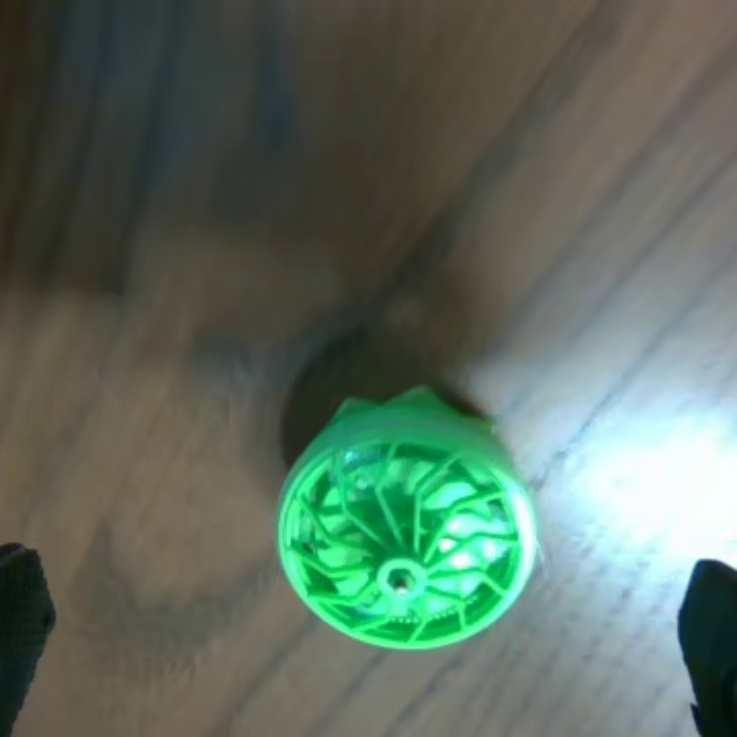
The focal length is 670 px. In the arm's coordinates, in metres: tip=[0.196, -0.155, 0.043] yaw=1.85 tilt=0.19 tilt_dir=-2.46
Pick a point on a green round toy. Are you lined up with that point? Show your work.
Green round toy: at (408, 525)
Going straight down, the gripper lands at: (366, 511)
Gap right in the image: about 0.009 m
Gap up in the image: about -0.002 m
Image right, in the arm's axes = (cos(yaw), sin(yaw)) = (cos(1.85), sin(1.85)) = (-0.276, 0.961)
Image up, in the arm's axes = (-sin(yaw), cos(yaw)) = (-0.961, -0.276)
Move = gap right * image right + gap up * image up = 0.009 * (-0.276, 0.961) + (-0.002) * (-0.961, -0.276) = (-0.001, 0.009) m
Goal = tip + move = (0.196, -0.155) + (-0.001, 0.009) = (0.195, -0.146) m
Length of the move = sqrt((-0.001)^2 + 0.009^2) = 0.009 m
Lined up (within 0.02 m)? 0.009 < 0.02, so yes
